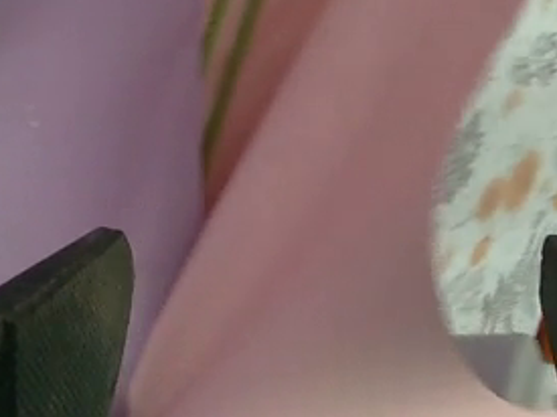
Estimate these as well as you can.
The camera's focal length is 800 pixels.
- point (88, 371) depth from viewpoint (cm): 13
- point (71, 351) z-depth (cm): 12
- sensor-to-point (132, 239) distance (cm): 29
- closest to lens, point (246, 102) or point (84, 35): point (84, 35)
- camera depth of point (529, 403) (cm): 20
